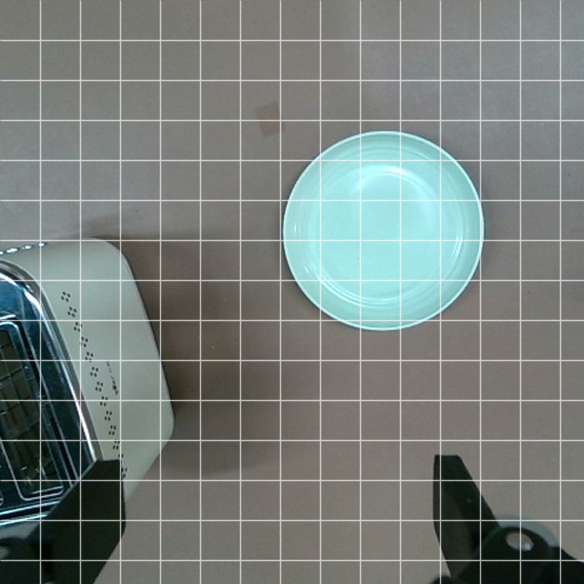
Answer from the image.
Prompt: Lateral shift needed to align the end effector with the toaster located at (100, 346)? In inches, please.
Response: Left by 6.9 inches.

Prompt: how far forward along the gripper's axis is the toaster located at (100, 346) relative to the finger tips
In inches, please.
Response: 11.1 inches.

